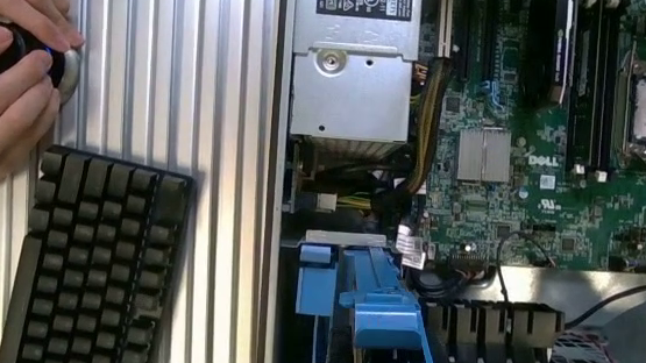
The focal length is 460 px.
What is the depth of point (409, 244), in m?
0.334
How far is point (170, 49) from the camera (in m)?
0.408
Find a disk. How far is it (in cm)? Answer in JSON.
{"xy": [387, 346], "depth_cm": 12.0}
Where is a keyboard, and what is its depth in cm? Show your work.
Pixel: (77, 312)
Endpoints: (9, 308), (152, 342)
Span in pixels = sqrt((152 - 9)**2 + (342 - 308)**2) = 147 px
Actual span ~ 11.9 cm
Distance from the camera = focal length * actual span / span in pixels = 460 * 11.9 / 147 = 37.2 cm
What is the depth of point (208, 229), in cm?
41.2
